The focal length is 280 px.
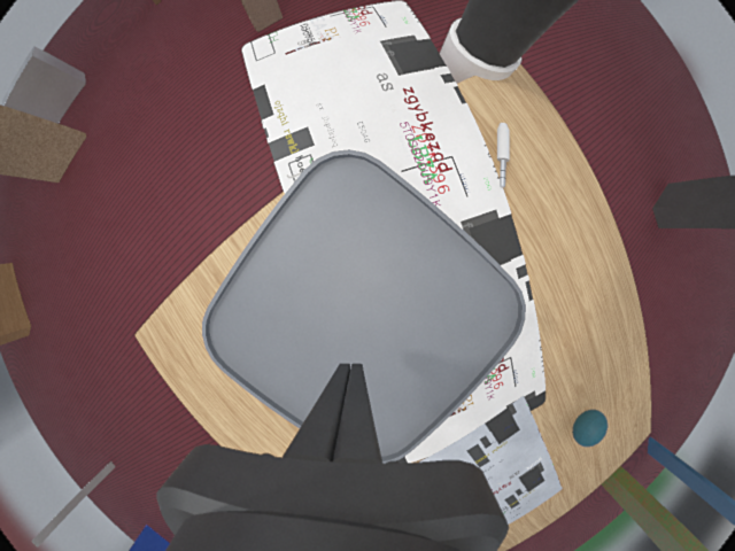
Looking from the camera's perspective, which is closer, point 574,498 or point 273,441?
point 273,441

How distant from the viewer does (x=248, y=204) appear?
1043 mm

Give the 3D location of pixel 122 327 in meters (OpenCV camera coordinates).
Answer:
(-1.351, 0.288, 1.089)

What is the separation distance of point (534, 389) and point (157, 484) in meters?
2.47

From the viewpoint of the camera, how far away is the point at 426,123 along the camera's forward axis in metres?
0.24

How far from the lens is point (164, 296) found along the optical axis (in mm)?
1076

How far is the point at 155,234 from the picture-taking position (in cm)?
104.3

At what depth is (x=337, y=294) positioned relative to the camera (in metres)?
0.26

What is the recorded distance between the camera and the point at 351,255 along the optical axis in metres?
0.25

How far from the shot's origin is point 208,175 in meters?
1.02

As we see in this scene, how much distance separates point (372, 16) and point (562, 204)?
0.31 metres

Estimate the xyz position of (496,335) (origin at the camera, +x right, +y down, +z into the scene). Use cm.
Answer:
(13.6, 6.4, 26.6)

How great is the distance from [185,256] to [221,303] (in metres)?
1.05

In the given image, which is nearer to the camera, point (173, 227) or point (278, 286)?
point (278, 286)

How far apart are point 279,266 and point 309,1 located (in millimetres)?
1590

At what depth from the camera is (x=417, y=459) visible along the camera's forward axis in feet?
0.94

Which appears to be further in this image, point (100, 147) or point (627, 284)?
point (100, 147)
